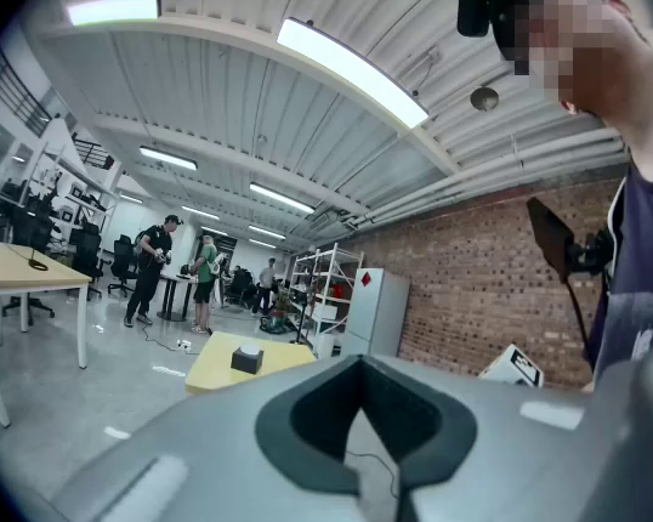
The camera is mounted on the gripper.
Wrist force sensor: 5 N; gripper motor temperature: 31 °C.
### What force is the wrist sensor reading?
The wrist force sensor reads 5 N.

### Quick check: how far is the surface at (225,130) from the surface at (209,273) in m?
2.06 m.

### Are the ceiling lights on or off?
The ceiling lights are on.

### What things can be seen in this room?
There are several people, tables, office chairs, white shelves, a tall pale cabinet, ceiling lights and a brick wall.

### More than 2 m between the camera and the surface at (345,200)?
Yes.

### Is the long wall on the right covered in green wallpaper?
No, the wall on the right is bare brick.

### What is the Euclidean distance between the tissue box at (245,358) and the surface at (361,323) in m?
1.59 m.

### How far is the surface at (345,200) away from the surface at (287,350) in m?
2.76 m.

